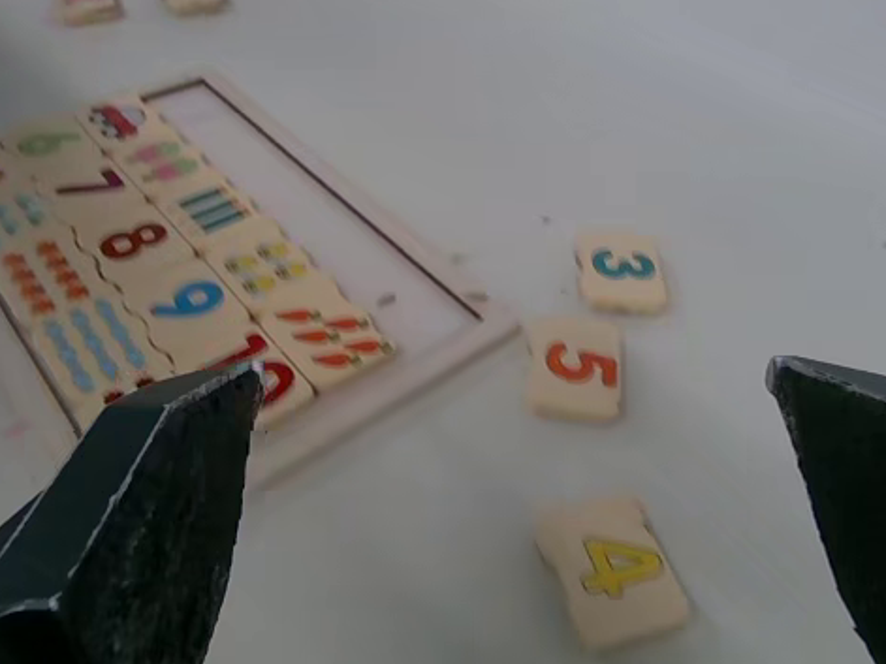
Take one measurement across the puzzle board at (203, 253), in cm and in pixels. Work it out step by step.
Physical span ≈ 12.9 cm
Endpoints: (1, 377), (335, 173)
Apparent span = √((335 − 1)² + (377 − 173)²) = 391 px
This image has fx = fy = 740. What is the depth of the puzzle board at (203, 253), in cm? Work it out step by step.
Distance from the camera = focal length × physical span ÷ apparent span = 740 × 12.9 ÷ 391 = 24.4 cm
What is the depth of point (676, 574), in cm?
17.2
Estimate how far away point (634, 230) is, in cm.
26.3
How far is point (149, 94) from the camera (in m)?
0.30
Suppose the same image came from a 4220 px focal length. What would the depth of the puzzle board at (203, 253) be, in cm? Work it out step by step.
Distance from the camera = focal length × physical span ÷ apparent span = 4220 × 12.9 ÷ 391 = 139.2 cm
